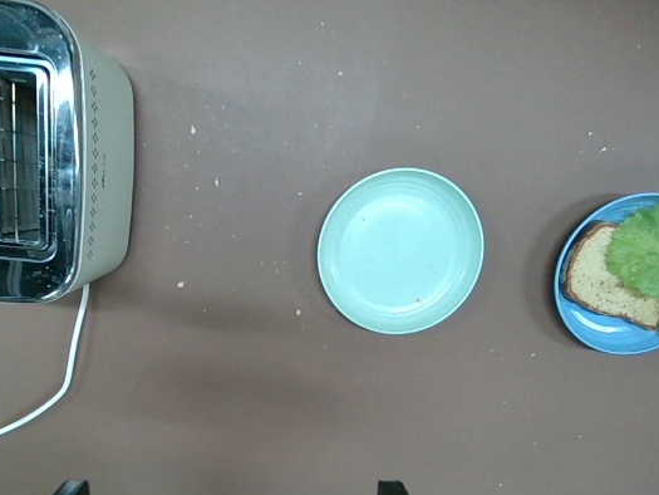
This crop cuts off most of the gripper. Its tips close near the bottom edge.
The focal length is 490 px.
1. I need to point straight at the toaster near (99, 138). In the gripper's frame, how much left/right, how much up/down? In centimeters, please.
14.2 left, 19.0 up
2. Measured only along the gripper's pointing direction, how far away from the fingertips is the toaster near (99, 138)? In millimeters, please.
295
